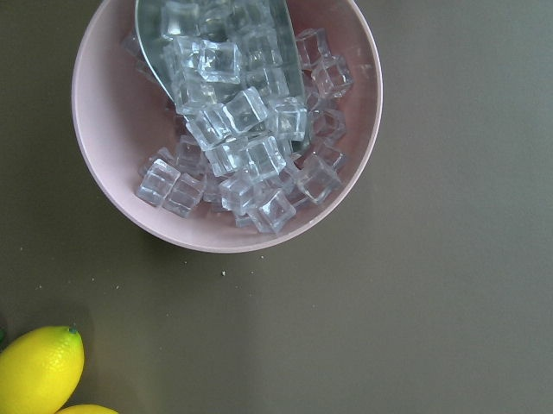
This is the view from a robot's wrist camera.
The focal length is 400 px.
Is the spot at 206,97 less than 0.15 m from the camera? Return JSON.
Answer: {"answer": false}
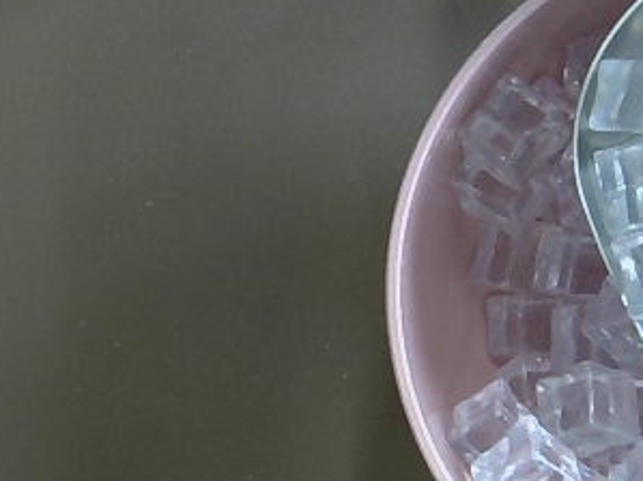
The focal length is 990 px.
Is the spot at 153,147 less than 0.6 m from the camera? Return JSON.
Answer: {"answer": true}
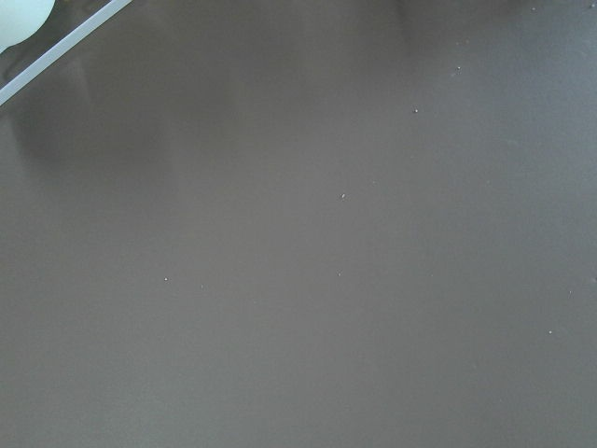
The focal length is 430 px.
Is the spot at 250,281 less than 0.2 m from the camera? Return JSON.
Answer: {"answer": false}
